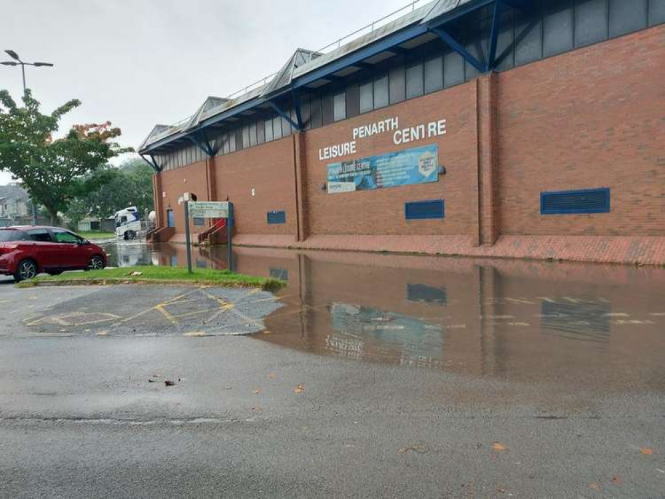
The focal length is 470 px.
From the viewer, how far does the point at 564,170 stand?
15961 millimetres

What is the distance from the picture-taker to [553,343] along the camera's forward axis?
19.9 feet

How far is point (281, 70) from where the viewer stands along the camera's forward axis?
2691 centimetres

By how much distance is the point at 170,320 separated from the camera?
8086mm

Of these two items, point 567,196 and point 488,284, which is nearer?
point 488,284

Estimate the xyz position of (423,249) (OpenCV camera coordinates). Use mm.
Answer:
(3816, 14, 19859)

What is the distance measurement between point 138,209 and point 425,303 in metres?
73.0

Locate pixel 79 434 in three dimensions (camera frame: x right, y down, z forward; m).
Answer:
(-2.05, 1.50, 3.82)

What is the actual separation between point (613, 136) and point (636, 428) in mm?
13725

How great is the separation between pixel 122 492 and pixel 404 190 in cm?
1962

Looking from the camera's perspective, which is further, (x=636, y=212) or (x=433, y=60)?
(x=433, y=60)

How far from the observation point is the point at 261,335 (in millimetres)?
6977

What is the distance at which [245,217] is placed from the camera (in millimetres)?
33469

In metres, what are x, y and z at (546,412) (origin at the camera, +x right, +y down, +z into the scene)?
(1.80, 1.37, 3.97)

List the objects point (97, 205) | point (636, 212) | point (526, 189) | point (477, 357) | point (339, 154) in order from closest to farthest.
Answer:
point (477, 357) → point (636, 212) → point (526, 189) → point (339, 154) → point (97, 205)

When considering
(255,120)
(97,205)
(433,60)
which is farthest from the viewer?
(97,205)

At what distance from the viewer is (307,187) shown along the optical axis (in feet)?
90.5

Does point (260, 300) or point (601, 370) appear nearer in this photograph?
point (601, 370)

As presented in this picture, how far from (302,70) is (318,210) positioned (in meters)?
7.54

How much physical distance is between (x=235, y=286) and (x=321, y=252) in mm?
12100

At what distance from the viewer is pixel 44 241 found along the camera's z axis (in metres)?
15.0

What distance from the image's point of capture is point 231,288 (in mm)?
11211

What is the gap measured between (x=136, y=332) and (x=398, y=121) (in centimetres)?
1704
